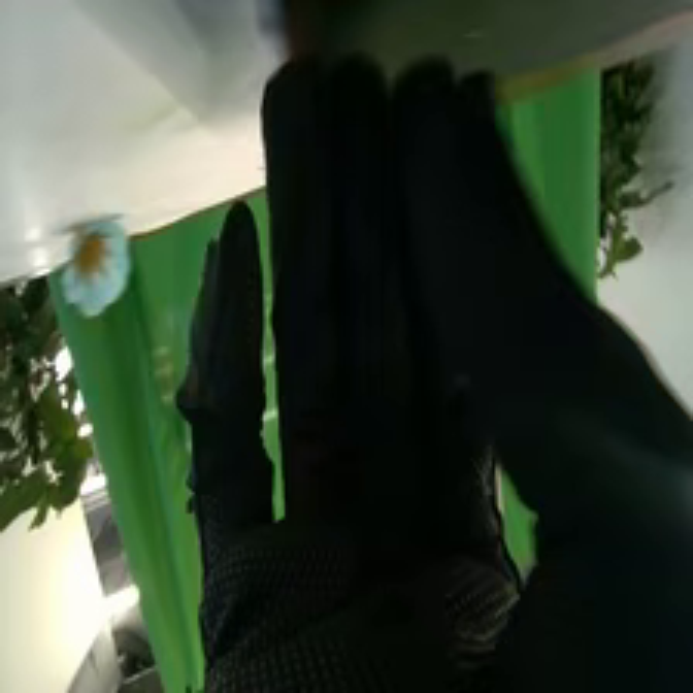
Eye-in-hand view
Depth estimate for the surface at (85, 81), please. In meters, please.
I'd say 0.08 m.
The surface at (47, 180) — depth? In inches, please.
Looks like 5 in.
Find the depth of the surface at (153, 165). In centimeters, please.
Looks like 16 cm.
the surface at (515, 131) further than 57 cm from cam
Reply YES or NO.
YES
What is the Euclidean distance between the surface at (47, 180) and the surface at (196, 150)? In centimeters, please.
Around 5 cm, point to point.
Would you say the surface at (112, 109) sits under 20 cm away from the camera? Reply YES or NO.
YES
